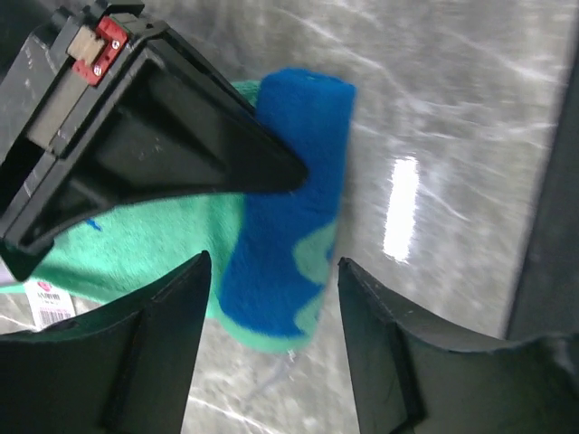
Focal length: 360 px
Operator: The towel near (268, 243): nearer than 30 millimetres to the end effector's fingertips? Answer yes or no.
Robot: Yes.
